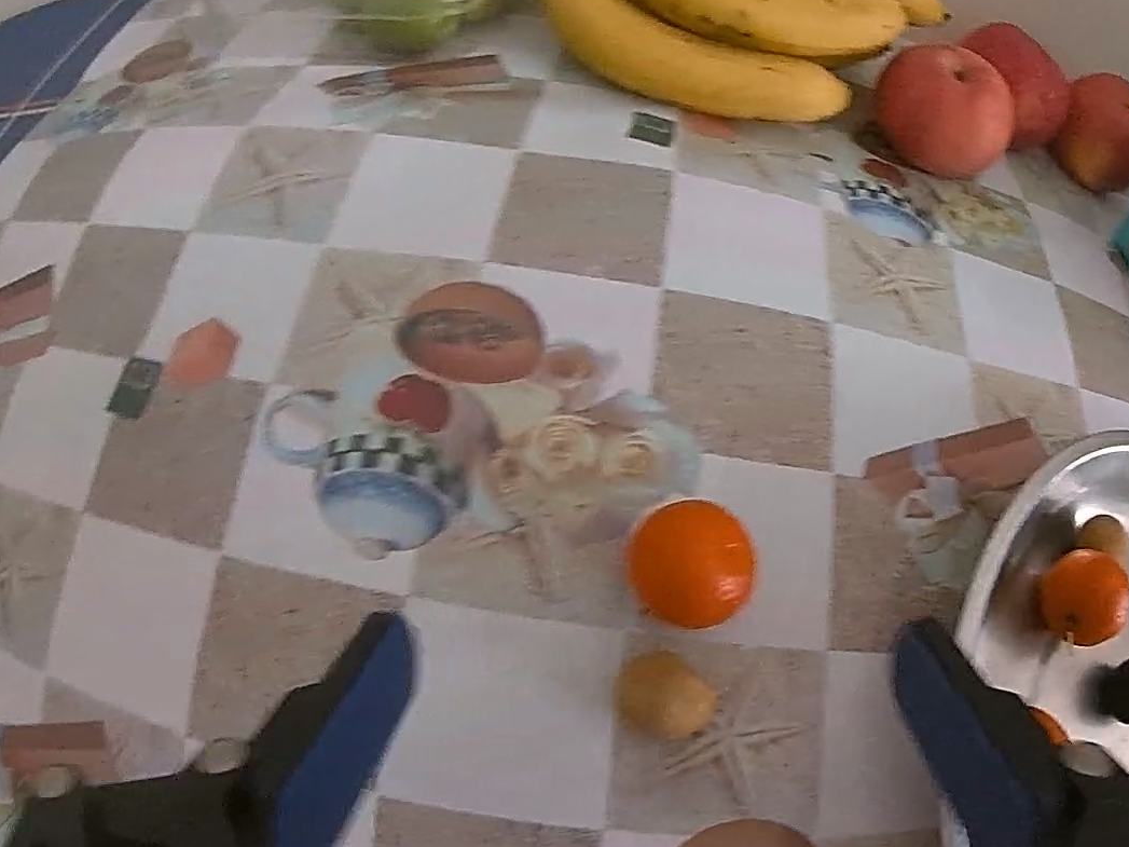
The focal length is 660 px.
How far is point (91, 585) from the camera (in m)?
0.161
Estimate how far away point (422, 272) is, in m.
0.227
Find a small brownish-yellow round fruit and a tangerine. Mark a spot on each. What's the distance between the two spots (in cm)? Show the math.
Small brownish-yellow round fruit: pixel (663, 695), depth ≈ 16.7 cm
Tangerine: pixel (687, 559), depth ≈ 17.3 cm
Offset in the image plane ≈ 3.7 cm
Depth offset = 17.3 - 16.7 = 0.6 cm
Distance = √(offset in the image plane² + depth offset²) = √(3.7² + 0.6²) = 3.7 cm
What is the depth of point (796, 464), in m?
0.221
